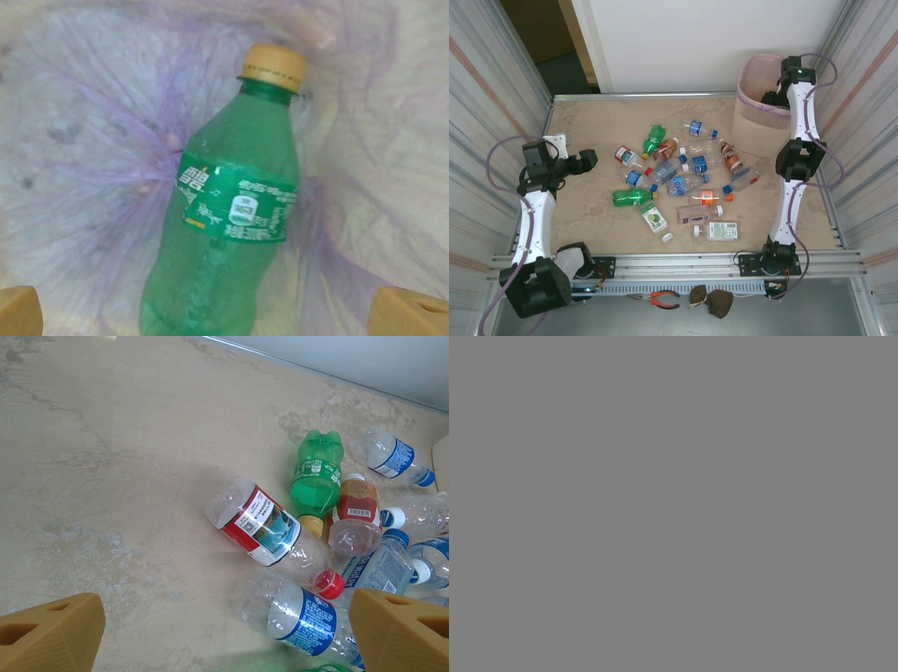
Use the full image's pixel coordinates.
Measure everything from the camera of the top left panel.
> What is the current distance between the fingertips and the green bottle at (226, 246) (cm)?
around 7.6 cm
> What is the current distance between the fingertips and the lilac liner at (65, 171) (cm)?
around 16.8 cm
